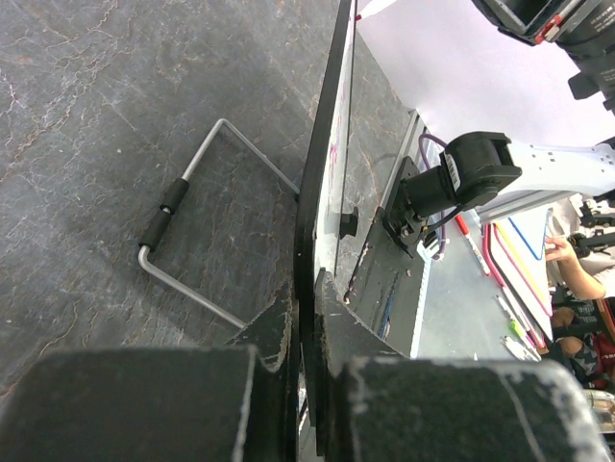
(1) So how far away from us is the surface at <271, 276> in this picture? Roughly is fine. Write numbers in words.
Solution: Three hundred four millimetres
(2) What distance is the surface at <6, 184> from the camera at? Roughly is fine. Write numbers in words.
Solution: One hundred eighty-seven millimetres
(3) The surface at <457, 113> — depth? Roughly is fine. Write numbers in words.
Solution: Seven hundred sixty-five millimetres
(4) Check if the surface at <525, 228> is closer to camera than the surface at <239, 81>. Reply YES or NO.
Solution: NO
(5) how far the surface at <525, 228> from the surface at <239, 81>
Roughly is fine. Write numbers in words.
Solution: Nine hundred eighty-seven millimetres
